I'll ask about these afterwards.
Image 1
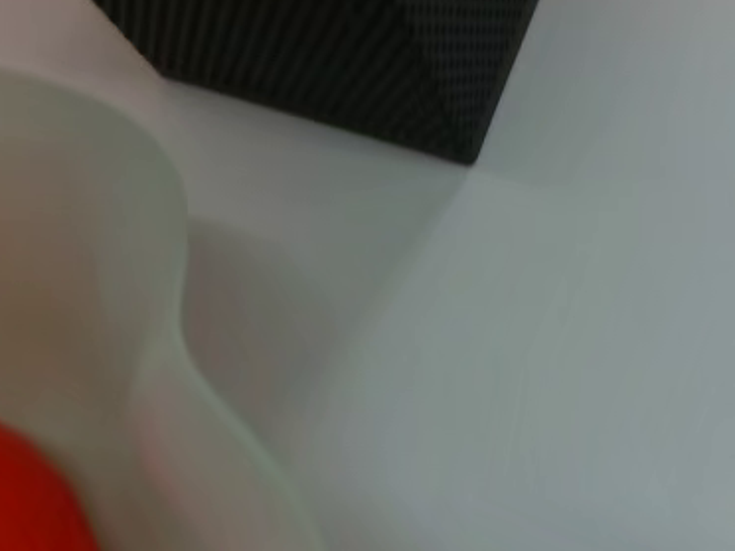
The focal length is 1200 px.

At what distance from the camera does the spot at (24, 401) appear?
Estimated at 23.7 centimeters.
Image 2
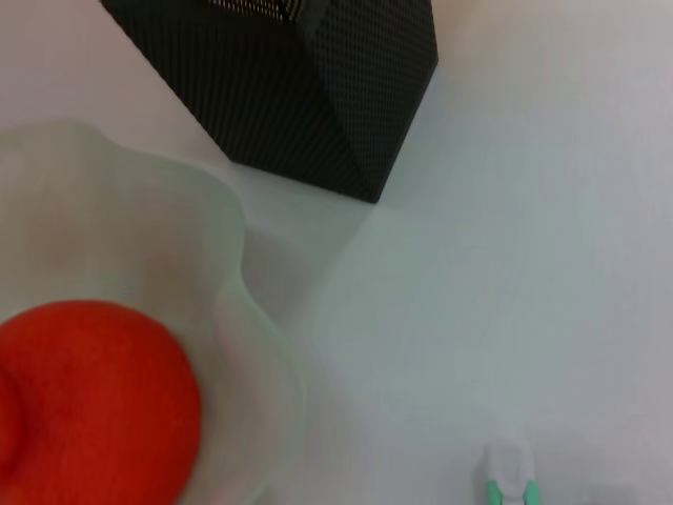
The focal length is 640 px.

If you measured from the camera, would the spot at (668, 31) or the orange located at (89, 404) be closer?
That would be the orange located at (89, 404).
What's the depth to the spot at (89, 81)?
About 31.4 centimeters.
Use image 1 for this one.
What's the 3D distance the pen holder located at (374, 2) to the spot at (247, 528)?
Just about 8.2 centimeters.
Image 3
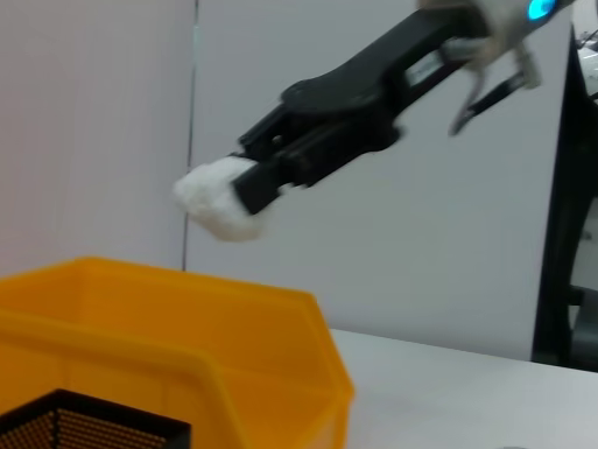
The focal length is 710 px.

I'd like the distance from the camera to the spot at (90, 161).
It's about 65.3 centimeters away.
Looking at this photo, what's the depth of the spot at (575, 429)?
Its depth is about 57.8 centimeters.
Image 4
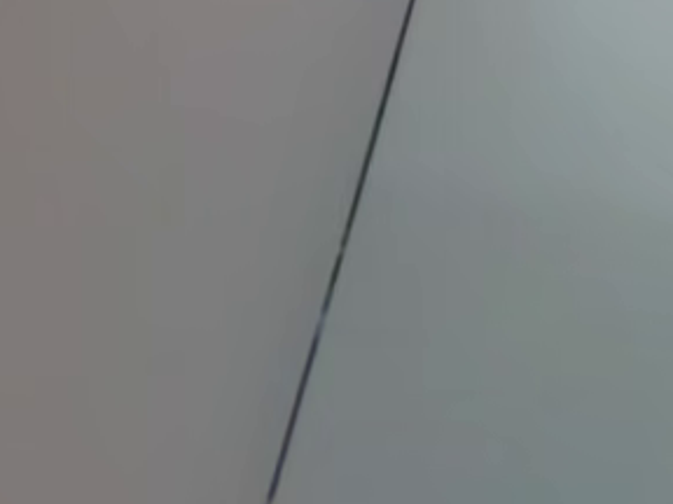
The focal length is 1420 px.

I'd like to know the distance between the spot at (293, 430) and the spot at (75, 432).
Somewhere around 22.4 centimeters.
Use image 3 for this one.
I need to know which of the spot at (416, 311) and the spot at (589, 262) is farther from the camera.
The spot at (589, 262), it's more distant.
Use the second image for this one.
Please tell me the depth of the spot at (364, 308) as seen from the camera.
Approximately 24.2 centimeters.
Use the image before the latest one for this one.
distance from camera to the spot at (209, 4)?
Its depth is about 79.5 centimeters.
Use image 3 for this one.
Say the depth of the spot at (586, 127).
About 143.8 centimeters from the camera.
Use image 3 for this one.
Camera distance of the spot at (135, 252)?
It's about 74.9 centimeters away.
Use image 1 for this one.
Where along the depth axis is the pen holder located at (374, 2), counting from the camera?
Maybe 18.5 centimeters.
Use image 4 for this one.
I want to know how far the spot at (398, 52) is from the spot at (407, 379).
Roughly 25.2 centimeters in a straight line.
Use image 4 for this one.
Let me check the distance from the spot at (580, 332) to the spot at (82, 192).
My estimate is 34.0 centimeters.
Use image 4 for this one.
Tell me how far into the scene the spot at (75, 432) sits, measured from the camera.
Somewhere near 73.5 centimeters.
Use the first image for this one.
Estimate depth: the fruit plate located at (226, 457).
I'd say 17.8 centimeters.
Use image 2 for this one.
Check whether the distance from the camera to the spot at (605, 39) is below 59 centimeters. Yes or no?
Yes.
